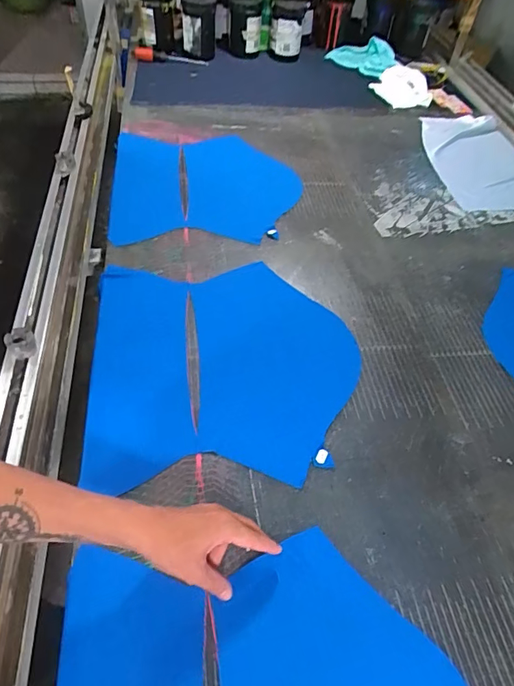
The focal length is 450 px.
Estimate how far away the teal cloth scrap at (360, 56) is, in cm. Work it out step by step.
Edges: (324, 56), (395, 63)
Real size ≈ 21.1 cm
Apparent size = sqrt((395 - 324)^2 + (63 - 56)^2) = 71 px
Depth = focal length * real size / apparent size = 450 * 21.1 / 71 = 133.7 cm
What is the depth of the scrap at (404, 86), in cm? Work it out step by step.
Edges: (368, 86), (428, 86)
Real size ≈ 16.7 cm
Apparent size = 428 - 368 = 60 px
Depth = focal length * real size / apparent size = 450 * 16.7 / 60 = 125.2 cm
